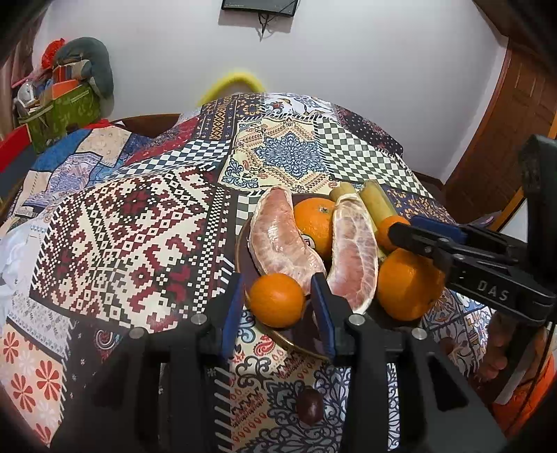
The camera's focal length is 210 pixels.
<question>Depth estimate for the small orange at (276, 299), please. Answer in metres. Just the number.</question>
<answer>0.123</answer>
<question>camera distance: the small dark brown fruit at (309, 406) less than the dark plate at (240, 244)?</question>
<answer>yep</answer>
<question>which of the point at (139, 83) and the point at (171, 179) does the camera see from farther away</question>
<answer>point at (139, 83)</answer>
<question>If I'm looking through this camera, how far away is the point at (277, 340) in metres? Just the number.</question>
<answer>0.135</answer>
<question>How far apart are the small orange at (276, 299) and the small dark brown fruit at (309, 406) in real space, point to point in metres? Just the number.</question>
<answer>0.081</answer>
<question>How far off is the point at (156, 224) from whoever took this picture in metres? Just the number.</question>
<answer>0.174</answer>
